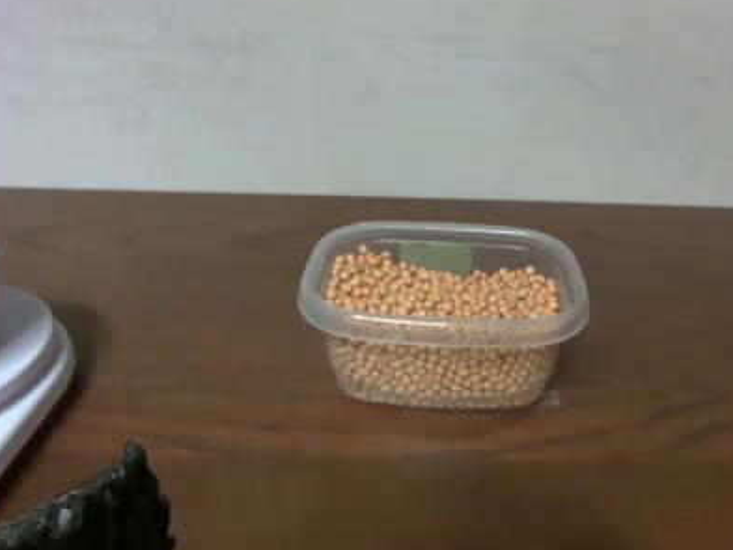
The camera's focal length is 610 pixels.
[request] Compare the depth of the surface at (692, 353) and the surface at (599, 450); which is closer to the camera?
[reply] The closer one is the surface at (599, 450).
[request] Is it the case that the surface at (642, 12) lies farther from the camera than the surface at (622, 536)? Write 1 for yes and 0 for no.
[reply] 1
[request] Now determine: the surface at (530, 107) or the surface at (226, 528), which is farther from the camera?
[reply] I think the surface at (530, 107).
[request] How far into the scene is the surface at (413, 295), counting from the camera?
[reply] 35.7 centimetres from the camera.
